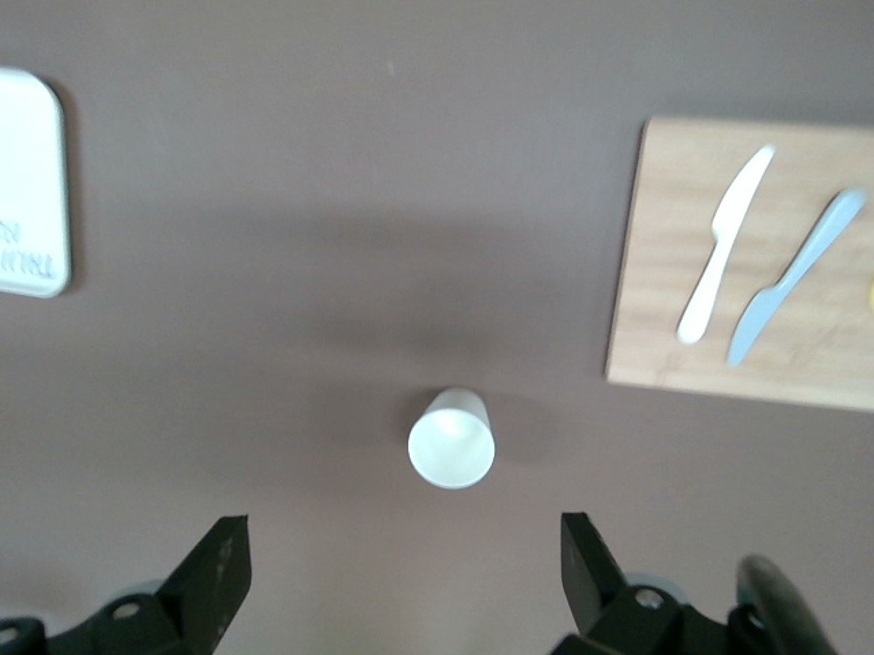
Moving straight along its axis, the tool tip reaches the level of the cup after 305 mm.
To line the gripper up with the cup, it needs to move 24 mm right.
